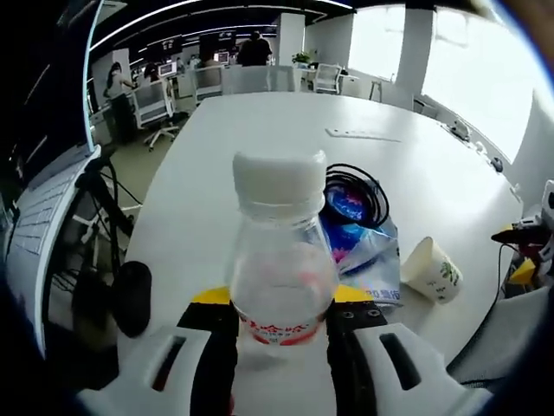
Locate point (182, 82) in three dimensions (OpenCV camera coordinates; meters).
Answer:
(-2.611, -3.219, 3.413)

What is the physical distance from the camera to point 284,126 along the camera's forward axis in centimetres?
49.8

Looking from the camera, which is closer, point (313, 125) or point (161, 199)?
point (161, 199)

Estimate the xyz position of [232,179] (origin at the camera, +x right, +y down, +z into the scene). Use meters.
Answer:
(-0.091, -0.049, 0.321)

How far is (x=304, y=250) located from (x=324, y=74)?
11.216 ft

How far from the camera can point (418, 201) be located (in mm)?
304

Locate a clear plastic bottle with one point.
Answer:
(279,260)

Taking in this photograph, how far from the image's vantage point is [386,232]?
23.7 cm

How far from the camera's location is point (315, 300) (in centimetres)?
6.8

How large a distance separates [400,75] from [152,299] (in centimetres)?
367.6

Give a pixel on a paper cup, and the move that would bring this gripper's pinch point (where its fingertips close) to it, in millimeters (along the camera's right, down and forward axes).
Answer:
[433,269], offset (173, 21, 22)

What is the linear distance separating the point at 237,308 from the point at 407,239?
0.905 ft

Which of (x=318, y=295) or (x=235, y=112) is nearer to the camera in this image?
(x=318, y=295)

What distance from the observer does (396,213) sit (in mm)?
278

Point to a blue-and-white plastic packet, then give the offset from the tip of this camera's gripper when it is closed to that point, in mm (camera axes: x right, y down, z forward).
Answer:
(363, 247), offset (91, -6, 58)

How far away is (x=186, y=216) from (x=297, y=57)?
3.778 meters

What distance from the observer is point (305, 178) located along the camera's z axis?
0.173 feet

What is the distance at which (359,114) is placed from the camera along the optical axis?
66.7cm

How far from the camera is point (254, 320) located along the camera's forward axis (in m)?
0.069
